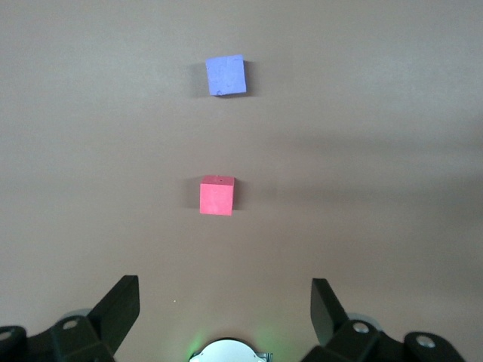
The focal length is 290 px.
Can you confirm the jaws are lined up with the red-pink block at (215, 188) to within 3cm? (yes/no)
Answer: no
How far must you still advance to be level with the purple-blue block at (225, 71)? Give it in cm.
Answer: 33.7cm
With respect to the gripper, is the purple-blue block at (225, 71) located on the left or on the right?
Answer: left
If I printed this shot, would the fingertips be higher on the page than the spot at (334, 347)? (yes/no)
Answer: yes
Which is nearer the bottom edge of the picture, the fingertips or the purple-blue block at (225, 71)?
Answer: the fingertips
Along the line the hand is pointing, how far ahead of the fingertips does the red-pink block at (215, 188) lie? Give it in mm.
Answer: 375mm
